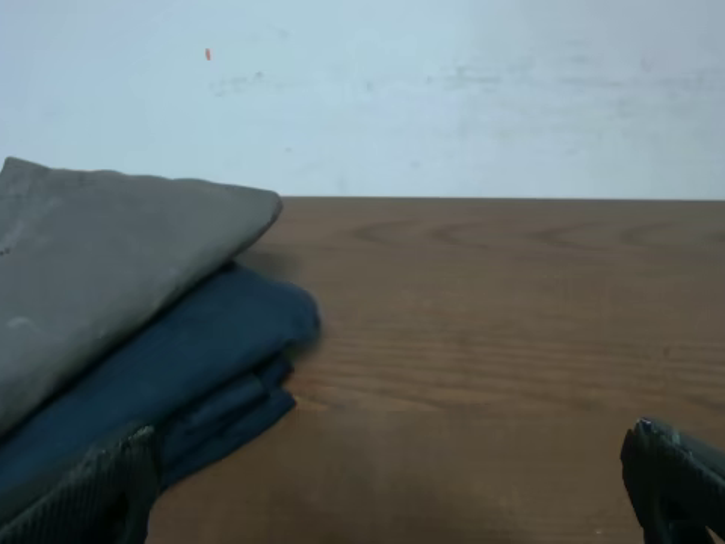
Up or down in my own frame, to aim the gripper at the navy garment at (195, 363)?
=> down
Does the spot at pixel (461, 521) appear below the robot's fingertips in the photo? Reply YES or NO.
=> YES
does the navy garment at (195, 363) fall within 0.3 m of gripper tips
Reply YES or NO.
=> YES
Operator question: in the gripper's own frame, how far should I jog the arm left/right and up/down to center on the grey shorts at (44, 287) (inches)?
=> 6.9 in left, then 1.6 in down
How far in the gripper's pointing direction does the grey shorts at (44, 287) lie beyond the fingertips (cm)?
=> ~14.4 cm
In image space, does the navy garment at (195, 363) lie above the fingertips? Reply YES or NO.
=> YES
